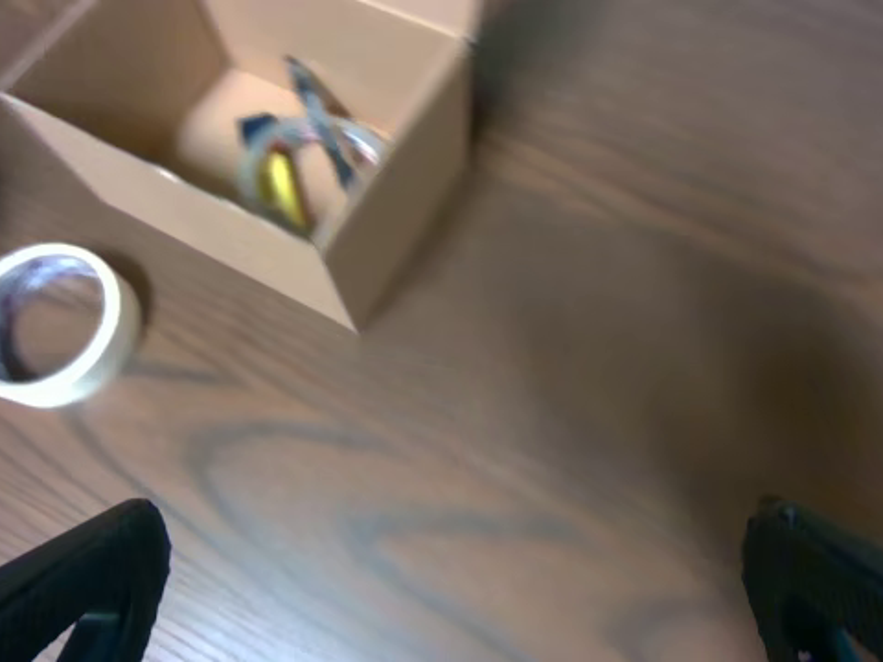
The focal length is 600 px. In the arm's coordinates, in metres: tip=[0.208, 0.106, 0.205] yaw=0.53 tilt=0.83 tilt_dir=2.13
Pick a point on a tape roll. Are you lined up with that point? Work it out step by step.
Tape roll: pixel (43, 263)
Spot straight below the gripper: (464, 568)
Error right in the image: about -0.249 m
Error up in the image: about 0.166 m
Image right, in the arm's axes = (cos(yaw), sin(yaw)) = (cos(0.53), sin(0.53)) = (0.863, 0.506)
Image up, in the arm's axes = (-sin(yaw), cos(yaw)) = (-0.506, 0.863)
Move = error right * image right + error up * image up = -0.249 * (0.863, 0.506) + 0.166 * (-0.506, 0.863) = (-0.299, 0.017) m
Target = tip + move = (0.208, 0.106) + (-0.299, 0.017) = (-0.091, 0.123) m
Distance to move = sqrt((-0.299)^2 + 0.017^2) = 0.299 m
Lined up (within 0.02 m)? 0.299 >= 0.02, so no
